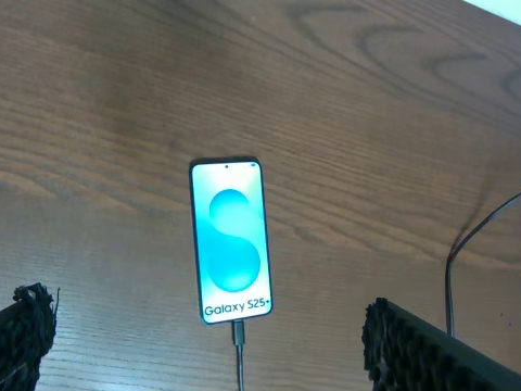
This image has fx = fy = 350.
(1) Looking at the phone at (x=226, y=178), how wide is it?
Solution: About 7.5 cm.
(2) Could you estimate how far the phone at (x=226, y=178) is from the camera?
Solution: About 35.5 cm.
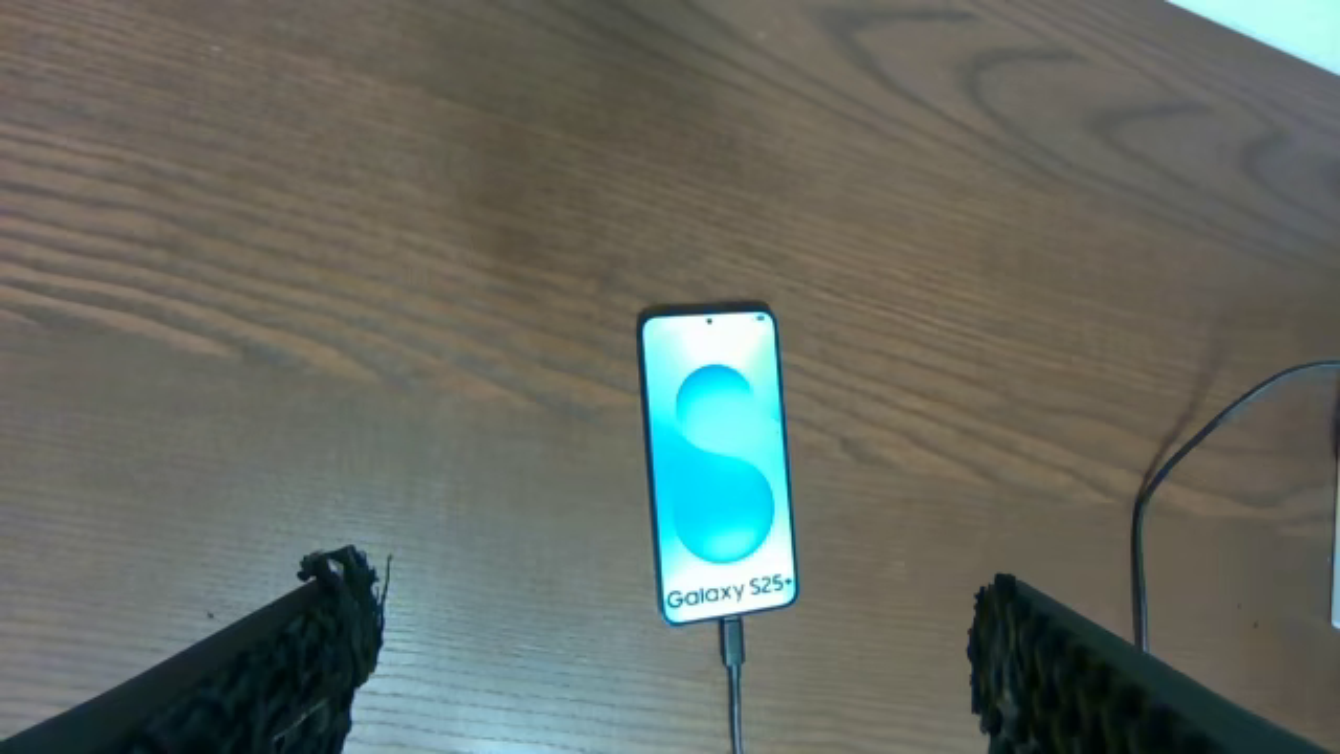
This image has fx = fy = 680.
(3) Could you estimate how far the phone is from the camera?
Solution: About 35.5 cm.
